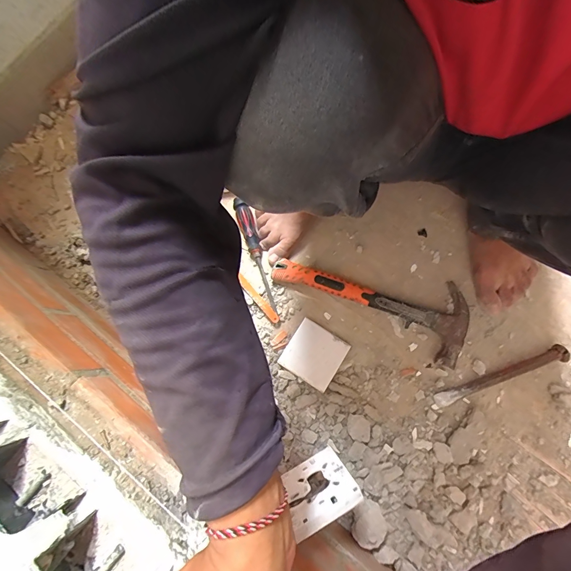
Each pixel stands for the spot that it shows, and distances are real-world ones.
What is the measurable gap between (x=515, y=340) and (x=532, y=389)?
0.250 feet

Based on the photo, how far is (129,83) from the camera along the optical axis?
143 millimetres

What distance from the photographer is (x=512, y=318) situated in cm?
51.1

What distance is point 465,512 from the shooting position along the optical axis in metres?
0.457

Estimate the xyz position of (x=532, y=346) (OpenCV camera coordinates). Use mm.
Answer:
(382, 94, 501)

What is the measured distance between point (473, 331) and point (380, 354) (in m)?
0.153

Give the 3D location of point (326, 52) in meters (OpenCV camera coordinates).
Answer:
(0.018, -0.100, 0.138)

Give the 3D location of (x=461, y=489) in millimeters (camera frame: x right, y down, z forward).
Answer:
(254, 295, 466)

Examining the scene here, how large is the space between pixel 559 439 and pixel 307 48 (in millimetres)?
620

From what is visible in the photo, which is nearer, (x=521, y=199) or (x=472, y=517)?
(x=521, y=199)

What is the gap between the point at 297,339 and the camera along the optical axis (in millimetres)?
509

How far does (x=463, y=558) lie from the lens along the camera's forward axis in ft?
1.486

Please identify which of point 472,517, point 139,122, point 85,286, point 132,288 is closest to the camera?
point 139,122

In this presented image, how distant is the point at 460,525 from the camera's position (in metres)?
0.454

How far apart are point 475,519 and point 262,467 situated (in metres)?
0.444

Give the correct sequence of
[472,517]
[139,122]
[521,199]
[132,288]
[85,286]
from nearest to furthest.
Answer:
[139,122] → [132,288] → [521,199] → [472,517] → [85,286]

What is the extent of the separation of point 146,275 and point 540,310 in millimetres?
589

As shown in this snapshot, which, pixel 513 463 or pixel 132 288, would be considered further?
pixel 513 463

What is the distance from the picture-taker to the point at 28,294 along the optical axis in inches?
16.69

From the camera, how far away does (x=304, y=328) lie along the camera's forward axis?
512mm

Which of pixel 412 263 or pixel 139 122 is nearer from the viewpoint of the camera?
pixel 139 122

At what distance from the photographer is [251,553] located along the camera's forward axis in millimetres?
180

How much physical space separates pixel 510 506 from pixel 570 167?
467 millimetres
